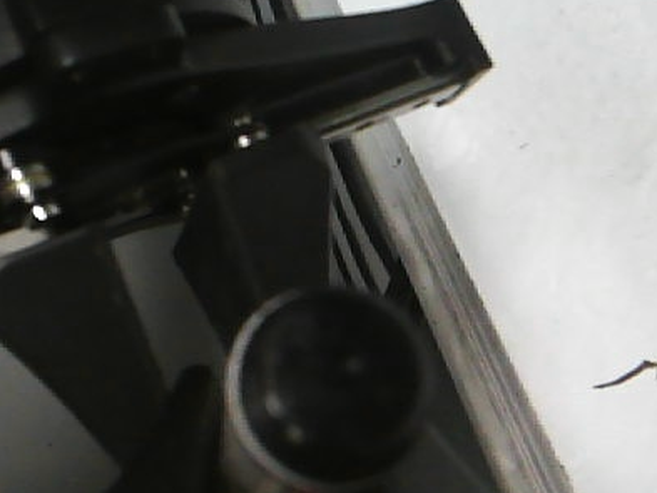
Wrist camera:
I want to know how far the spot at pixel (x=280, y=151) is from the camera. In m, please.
0.134 m
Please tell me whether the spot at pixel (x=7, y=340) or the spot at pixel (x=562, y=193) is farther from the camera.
the spot at pixel (x=562, y=193)
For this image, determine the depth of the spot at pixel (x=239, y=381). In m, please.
0.068 m
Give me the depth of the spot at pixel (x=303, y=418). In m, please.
0.066 m
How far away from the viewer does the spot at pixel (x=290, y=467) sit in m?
0.066 m
